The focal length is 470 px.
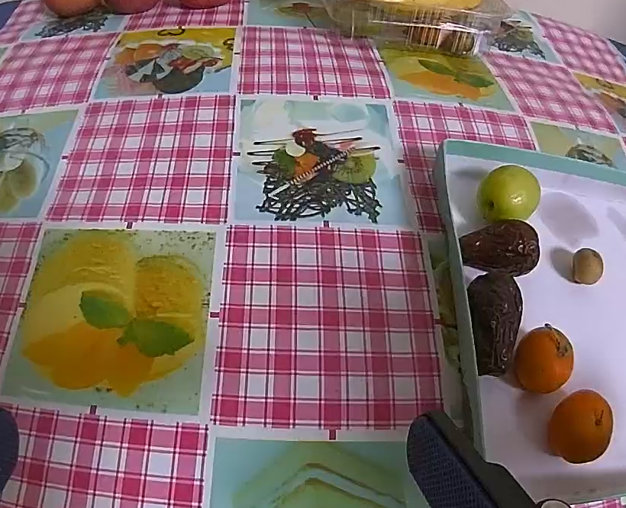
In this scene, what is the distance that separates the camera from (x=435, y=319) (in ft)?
0.883

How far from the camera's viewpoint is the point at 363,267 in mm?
283

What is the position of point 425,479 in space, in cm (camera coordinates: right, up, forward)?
(2.9, -5.3, 10.2)

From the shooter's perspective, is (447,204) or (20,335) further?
(447,204)

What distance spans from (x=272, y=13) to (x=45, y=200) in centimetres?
31.0

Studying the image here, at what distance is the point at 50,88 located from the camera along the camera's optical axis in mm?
351

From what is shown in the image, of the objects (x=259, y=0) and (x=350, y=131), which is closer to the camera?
(x=350, y=131)

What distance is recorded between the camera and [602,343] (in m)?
0.268

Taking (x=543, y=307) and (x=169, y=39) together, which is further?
(x=169, y=39)

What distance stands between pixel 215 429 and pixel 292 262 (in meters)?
0.108

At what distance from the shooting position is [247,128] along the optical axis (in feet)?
1.108

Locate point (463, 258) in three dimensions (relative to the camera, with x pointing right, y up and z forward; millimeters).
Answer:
(93, -2, 279)

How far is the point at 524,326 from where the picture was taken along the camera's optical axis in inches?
10.59

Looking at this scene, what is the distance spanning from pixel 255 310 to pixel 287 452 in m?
0.081

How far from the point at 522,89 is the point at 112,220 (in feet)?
1.255

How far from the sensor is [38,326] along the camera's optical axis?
0.235 meters

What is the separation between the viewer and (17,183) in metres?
0.293

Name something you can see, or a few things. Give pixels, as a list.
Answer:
- clear plastic box [421,17]
